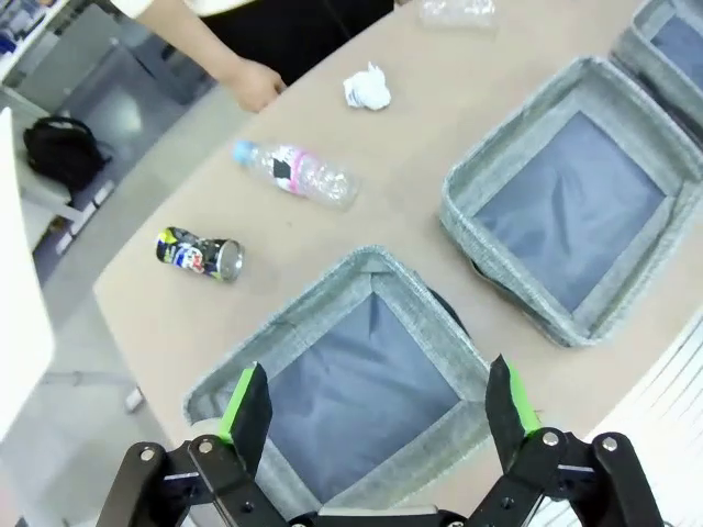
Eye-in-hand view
Pixel (x=517, y=419) is at a depth of 0.10 metres.
Looking through the camera, pixel (x=40, y=360) is about 0.75 metres away.
Measured point to point, pixel (x=177, y=412) and pixel (x=115, y=247) are 1.49 metres apart.
The photo places pixel (x=104, y=399) at a depth of 1.58 metres.
Looking at pixel (x=82, y=362) and pixel (x=177, y=412), the camera sits closer to pixel (x=177, y=412).
In this image, the depth of pixel (x=115, y=247) is roughly 1.64 metres.
Looking through the camera, pixel (x=126, y=181) is about 1.69 metres away.
